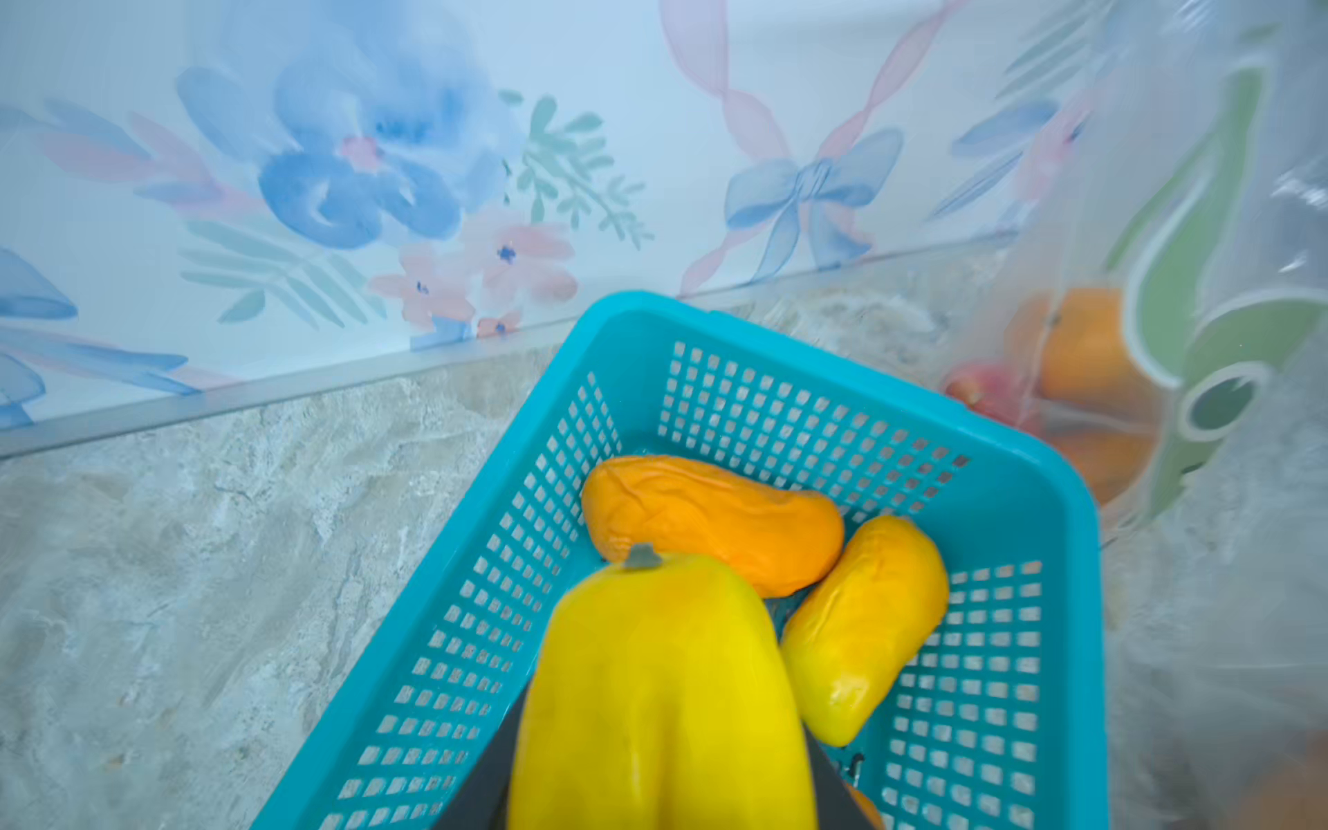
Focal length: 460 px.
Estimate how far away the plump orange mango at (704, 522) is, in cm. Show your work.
True size ≈ 15.0 cm
Opposite edges: (582, 494), (837, 554)
Size in pixels = sqrt((837 - 582)^2 + (554 - 494)^2) = 262 px
Distance = focal length * true size / size in pixels = 460 * 15.0 / 262 = 26.3 cm
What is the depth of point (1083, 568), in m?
0.203
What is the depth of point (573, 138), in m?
0.287
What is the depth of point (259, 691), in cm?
26.1
